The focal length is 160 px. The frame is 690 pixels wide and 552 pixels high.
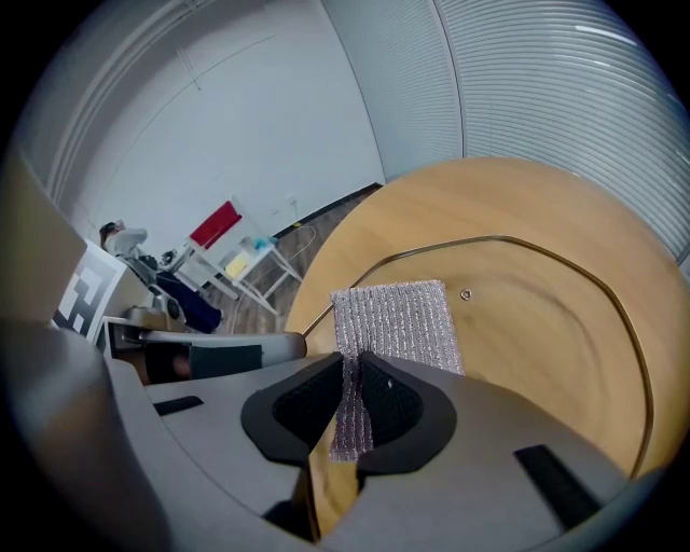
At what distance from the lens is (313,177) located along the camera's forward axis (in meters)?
1.664

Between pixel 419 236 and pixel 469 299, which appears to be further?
pixel 419 236

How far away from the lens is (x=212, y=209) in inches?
59.67

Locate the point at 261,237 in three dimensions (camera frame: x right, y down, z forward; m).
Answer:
(-0.615, -0.248, 0.997)

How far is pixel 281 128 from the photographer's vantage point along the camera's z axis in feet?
4.015

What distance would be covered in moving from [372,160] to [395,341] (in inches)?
81.14

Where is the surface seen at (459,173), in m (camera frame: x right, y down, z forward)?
(0.284, -0.271, 0.346)

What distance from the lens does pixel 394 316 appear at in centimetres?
11.2

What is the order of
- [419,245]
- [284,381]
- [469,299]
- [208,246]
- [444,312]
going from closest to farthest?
[284,381] < [444,312] < [469,299] < [419,245] < [208,246]

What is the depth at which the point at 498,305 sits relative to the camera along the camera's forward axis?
5.58 inches

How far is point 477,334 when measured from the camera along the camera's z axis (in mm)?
135

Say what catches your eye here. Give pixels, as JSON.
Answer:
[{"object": "silvery mesh scrubbing cloth", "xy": [398, 321]}]

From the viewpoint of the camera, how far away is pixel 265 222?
6.108 ft

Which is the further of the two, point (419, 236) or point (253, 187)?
point (253, 187)

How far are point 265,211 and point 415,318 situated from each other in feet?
7.048

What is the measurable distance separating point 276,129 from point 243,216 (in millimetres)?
1181

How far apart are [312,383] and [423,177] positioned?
0.487m

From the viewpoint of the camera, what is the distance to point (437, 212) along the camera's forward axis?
272 mm
